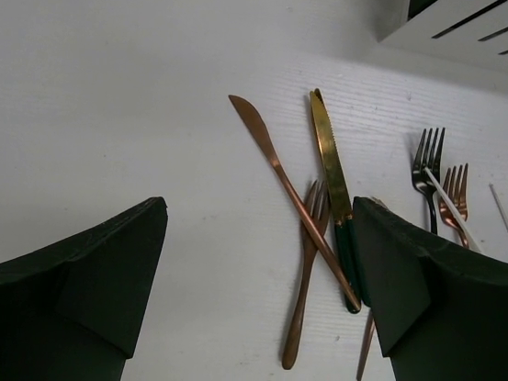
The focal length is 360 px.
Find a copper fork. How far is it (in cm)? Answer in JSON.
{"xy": [455, 184], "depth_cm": 33.0}
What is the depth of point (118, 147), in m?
0.293
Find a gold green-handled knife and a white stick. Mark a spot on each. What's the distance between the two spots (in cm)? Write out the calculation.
Gold green-handled knife: at (330, 160), depth ≈ 31.1 cm
White stick: at (503, 216), depth ≈ 33.9 cm
Difference across the image ≈ 17.8 cm
Depth difference = 33.9 - 31.1 = 2.8 cm
Total distance = sqrt(difference across the image^2 + depth difference^2) = sqrt(17.8^2 + 2.8^2) = 18.0 cm
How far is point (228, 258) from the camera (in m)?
0.306
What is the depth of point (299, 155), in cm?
31.3
